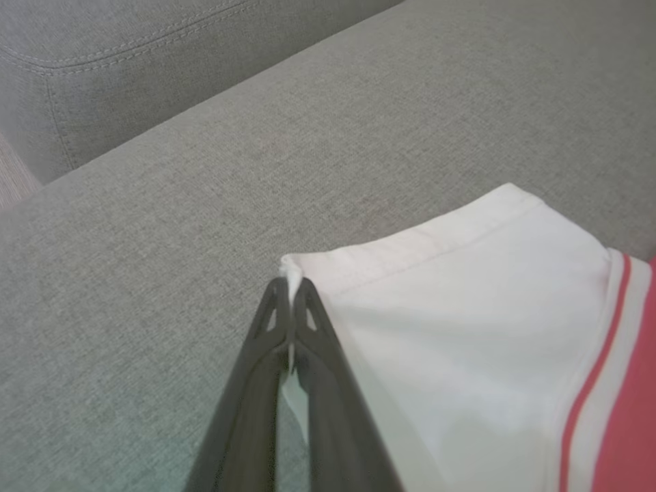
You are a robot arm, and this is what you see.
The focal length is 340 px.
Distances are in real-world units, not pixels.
The direct distance between the spot at column 363, row 297 and the spot at column 494, row 354 works out to 51 mm.
In the real scene, the spot at column 320, row 124 and the spot at column 553, row 171 are separated by 119 mm, point to point.
The spot at column 320, row 124 lies at roughly 176 mm from the camera.
The spot at column 465, row 37 sits 231 mm from the camera.
The distance between the camera and the spot at column 553, row 171 comes out to 178 mm.
